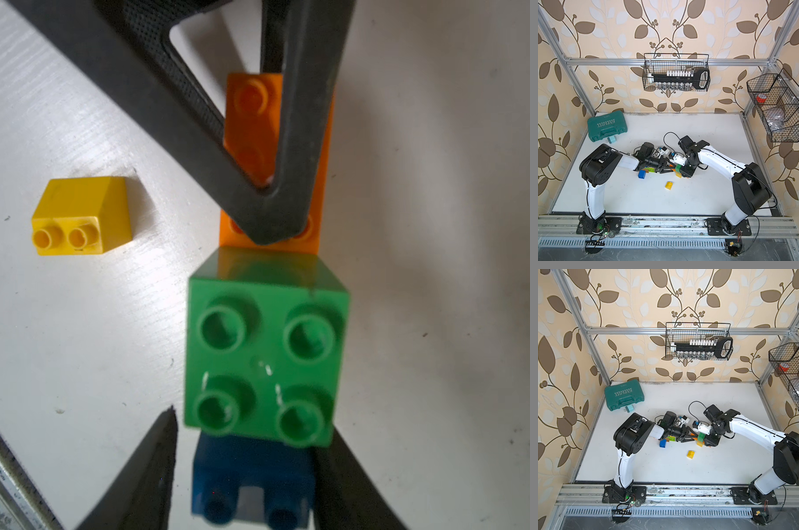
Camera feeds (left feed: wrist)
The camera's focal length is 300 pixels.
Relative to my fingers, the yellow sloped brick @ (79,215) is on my left.
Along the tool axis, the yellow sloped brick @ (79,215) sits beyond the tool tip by 6 cm.
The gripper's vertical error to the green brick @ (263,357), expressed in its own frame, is 4 cm up.
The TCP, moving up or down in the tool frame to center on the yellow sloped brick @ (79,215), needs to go 5 cm up.
